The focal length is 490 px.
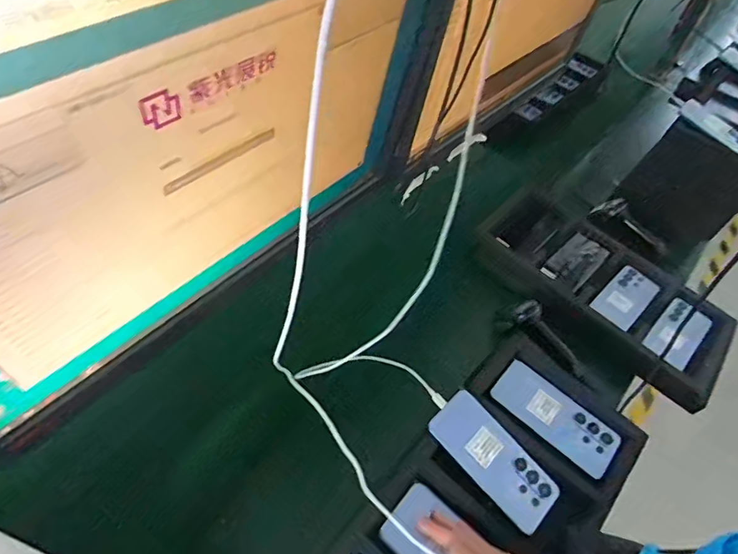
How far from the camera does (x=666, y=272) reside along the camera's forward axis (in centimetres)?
93.8

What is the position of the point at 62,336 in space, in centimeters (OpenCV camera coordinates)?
(-16.9, 3.3, 26.7)

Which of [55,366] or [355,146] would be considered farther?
[355,146]

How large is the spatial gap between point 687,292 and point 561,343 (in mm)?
281

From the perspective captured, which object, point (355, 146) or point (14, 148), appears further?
point (355, 146)

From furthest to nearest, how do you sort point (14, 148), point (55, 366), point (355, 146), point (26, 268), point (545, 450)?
point (545, 450) → point (355, 146) → point (55, 366) → point (26, 268) → point (14, 148)

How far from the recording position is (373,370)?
0.669 meters

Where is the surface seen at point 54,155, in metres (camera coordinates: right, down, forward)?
(-0.122, -0.047, 0.188)

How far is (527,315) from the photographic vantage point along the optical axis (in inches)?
33.54

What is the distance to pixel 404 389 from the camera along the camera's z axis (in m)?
0.655

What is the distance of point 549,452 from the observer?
62.5cm

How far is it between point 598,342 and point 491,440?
0.339 m

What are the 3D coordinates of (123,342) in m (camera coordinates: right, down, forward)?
(-0.165, 0.044, 0.326)

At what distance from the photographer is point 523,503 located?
0.580 meters

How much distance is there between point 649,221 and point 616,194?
0.149 metres

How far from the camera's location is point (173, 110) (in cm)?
21.7

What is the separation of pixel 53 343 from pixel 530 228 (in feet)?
3.055

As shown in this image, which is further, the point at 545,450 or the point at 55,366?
the point at 545,450

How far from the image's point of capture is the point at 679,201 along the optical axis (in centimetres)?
110.8

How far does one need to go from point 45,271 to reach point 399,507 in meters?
0.471

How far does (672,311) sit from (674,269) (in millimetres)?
123

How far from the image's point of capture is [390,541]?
546 mm

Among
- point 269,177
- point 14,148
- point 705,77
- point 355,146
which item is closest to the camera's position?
point 14,148
